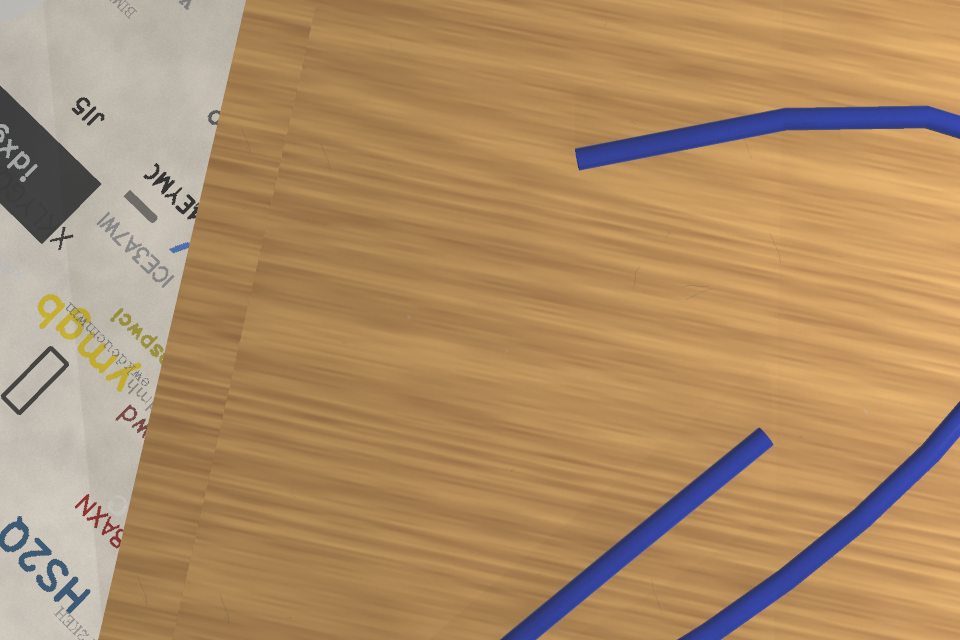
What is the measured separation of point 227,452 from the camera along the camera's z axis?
38.0 cm

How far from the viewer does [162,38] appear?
0.910 meters

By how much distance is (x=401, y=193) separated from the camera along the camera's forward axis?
385mm

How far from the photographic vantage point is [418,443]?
37.9cm

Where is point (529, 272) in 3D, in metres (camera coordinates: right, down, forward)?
(0.011, -0.011, 0.382)

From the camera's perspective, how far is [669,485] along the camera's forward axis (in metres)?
0.376

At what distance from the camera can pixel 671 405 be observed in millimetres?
378

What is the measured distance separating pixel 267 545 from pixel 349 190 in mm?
81

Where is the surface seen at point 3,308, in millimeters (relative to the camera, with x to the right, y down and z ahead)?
(-248, -6, 896)

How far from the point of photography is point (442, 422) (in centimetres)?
37.9

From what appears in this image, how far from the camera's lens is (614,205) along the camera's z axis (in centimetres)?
38.3

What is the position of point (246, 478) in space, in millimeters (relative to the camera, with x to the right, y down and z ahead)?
(-51, 35, 379)

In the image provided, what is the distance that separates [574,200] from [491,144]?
0.023 m

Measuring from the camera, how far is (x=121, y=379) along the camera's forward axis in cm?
89.0

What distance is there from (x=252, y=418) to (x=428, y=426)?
3.9 cm

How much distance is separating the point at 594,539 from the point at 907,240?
0.096 m

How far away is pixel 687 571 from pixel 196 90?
0.593 meters

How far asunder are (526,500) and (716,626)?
0.049m
